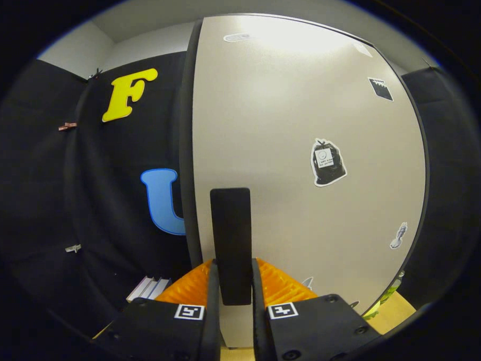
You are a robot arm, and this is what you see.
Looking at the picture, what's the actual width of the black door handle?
The span of the black door handle from edge to edge is 1.2 in.
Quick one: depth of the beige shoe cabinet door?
Looking through the camera, the beige shoe cabinet door is about 6.0 in away.
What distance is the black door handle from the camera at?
The distance between the lens and the black door handle is 5.2 in.
